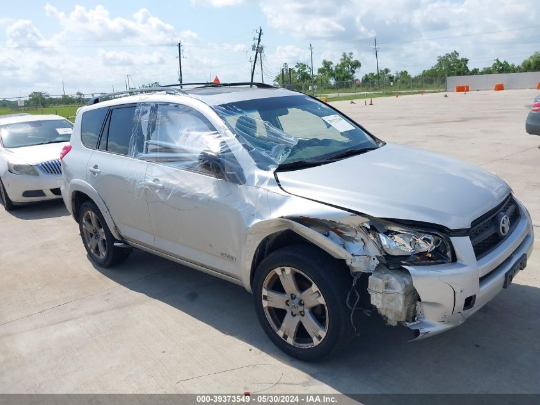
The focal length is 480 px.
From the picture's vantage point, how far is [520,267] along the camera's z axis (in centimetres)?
328

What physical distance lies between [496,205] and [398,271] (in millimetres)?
1001

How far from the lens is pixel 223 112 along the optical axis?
3.85 meters

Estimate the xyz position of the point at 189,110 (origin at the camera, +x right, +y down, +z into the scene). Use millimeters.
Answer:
(-663, -761, 3972)

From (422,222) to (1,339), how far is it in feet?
11.2

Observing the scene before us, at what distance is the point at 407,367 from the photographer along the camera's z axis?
3.14m

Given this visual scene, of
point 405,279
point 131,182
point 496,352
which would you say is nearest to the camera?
point 405,279

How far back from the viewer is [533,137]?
39.4 ft

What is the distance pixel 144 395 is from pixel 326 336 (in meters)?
1.22

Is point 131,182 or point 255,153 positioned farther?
point 131,182

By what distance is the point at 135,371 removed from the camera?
3318 millimetres

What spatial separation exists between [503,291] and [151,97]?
3.50 meters

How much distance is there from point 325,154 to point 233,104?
0.89m

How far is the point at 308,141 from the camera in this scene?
12.9 ft

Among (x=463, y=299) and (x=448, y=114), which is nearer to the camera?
(x=463, y=299)

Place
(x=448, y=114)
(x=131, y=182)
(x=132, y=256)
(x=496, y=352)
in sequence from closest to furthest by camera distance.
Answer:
(x=496, y=352)
(x=131, y=182)
(x=132, y=256)
(x=448, y=114)

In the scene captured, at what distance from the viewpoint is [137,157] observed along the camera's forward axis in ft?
14.3

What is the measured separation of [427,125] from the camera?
16.5 m

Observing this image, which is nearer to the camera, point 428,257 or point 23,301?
point 428,257

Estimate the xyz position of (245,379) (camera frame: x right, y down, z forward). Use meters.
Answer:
(-0.16, 1.15, 3.13)

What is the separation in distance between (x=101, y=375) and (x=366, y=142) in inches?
110

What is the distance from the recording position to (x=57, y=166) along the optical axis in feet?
26.4

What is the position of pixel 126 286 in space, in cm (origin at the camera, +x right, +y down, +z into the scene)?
(-142, 83, 475)
